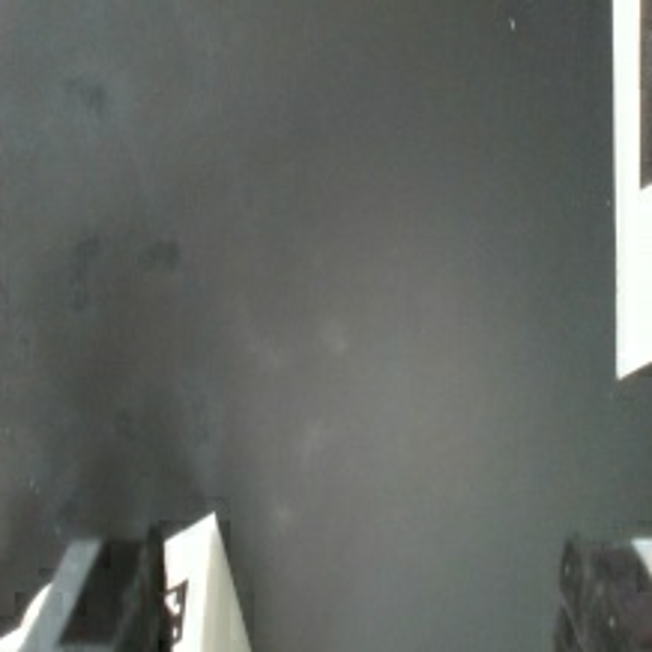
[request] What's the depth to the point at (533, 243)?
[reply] Approximately 20.3 centimetres.
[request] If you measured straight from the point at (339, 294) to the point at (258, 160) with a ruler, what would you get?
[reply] Approximately 4.5 centimetres.
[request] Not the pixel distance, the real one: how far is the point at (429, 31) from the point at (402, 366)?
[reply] approx 7.8 centimetres
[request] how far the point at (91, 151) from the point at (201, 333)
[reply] About 5.4 centimetres, straight-line.
